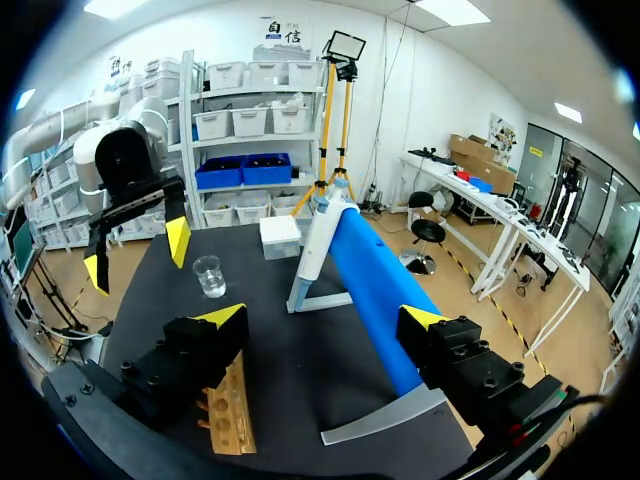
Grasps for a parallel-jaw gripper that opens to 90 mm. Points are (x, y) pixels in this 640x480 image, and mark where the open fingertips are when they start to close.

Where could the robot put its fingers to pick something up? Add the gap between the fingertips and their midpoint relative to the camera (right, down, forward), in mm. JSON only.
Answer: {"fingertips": [[192, 280], [226, 268]], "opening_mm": 87, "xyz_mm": [-264, 95, 426]}

